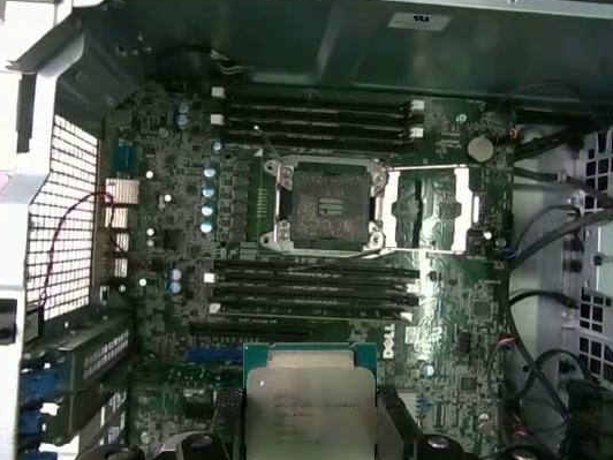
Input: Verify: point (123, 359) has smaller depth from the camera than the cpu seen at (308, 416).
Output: no
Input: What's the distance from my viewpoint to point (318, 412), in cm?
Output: 15.0 centimeters
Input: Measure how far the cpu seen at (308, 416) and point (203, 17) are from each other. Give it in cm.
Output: 19.9 centimeters
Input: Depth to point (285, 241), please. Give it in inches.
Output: 13.5 inches
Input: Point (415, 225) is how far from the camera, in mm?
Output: 356 millimeters
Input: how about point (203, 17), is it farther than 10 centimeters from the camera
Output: yes
